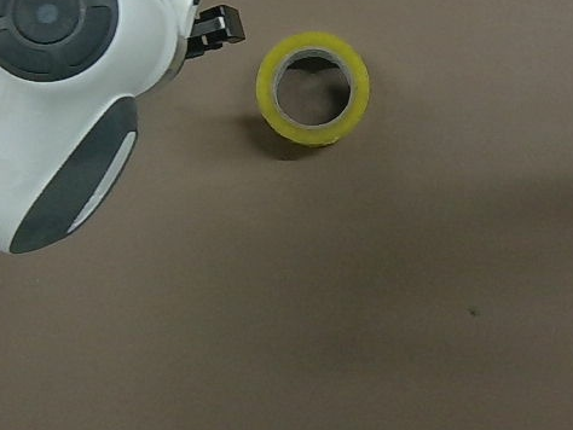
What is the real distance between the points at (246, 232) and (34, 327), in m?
0.233
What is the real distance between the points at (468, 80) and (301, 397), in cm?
36.2
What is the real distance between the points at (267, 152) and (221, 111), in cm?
6.4
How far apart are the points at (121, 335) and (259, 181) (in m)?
0.207
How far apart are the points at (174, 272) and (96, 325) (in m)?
0.095
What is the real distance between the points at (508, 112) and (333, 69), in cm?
18.6
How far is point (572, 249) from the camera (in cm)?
84.3
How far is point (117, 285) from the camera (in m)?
0.840
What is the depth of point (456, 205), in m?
0.846
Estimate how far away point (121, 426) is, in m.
0.820
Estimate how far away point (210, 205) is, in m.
0.847
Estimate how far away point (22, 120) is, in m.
0.416
